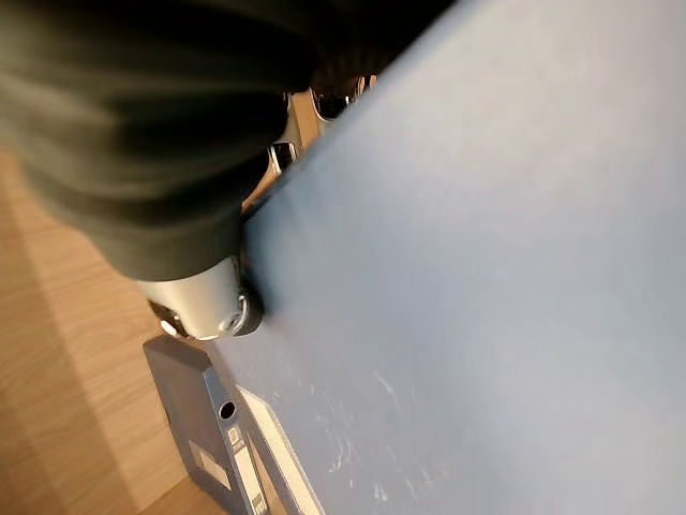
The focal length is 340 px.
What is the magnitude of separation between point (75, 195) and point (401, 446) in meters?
0.090

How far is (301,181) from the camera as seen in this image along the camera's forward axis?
71mm

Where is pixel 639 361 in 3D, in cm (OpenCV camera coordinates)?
(4.0, 1.1, 4.3)

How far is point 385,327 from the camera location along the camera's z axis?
0.237ft

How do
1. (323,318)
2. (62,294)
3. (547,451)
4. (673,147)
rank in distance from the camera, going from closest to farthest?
(673,147) < (547,451) < (323,318) < (62,294)

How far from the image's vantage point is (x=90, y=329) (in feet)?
1.598

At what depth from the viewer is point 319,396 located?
0.335ft

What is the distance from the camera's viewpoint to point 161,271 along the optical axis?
0.256 feet

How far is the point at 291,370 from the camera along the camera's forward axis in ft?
0.353

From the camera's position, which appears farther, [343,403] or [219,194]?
[343,403]

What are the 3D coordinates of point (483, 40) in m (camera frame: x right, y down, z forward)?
(0.019, -0.028, 0.041)

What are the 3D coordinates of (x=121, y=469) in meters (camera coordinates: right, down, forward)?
(-0.316, 0.302, 0.521)

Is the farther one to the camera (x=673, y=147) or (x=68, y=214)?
(x=68, y=214)

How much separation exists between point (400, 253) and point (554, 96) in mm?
31

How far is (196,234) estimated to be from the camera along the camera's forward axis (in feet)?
0.240

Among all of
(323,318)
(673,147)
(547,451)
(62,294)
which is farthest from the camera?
(62,294)

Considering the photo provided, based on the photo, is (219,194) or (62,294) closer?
(219,194)

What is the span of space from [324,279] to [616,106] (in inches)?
2.24

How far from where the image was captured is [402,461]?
9.2 cm

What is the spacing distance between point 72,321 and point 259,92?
0.544m

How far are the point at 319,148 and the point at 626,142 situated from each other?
0.148ft

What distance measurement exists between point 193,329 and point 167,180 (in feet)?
0.151

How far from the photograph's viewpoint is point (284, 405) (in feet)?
0.399
